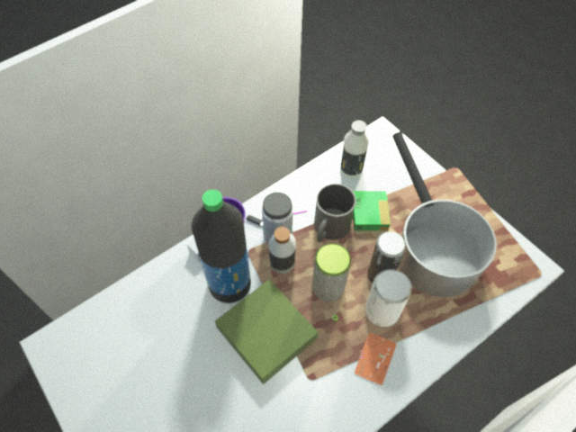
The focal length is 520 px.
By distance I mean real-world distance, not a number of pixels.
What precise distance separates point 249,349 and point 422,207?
438 millimetres

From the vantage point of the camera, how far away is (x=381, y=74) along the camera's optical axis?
2368 mm

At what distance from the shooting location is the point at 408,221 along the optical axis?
3.421 ft

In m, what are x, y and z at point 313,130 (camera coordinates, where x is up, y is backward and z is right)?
(0.358, -2.193, 0.106)

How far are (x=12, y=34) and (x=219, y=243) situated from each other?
229.4 centimetres

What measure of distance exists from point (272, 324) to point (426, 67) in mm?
1786

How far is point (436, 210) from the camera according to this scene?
1.08 metres

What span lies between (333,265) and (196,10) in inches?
25.24

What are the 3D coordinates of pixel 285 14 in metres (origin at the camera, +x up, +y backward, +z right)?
(0.512, -1.335, -0.006)

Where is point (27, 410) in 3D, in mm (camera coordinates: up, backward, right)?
(-604, -1580, -807)

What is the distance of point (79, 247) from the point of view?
57.09 inches

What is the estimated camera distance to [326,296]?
1.02 meters

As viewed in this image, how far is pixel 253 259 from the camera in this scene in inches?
42.90

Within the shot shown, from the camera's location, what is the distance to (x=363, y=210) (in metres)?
1.12

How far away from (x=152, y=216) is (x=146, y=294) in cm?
56.0

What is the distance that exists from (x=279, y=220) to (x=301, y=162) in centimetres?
111.5

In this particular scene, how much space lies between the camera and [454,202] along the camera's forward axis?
1057mm

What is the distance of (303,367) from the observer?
97.2 cm
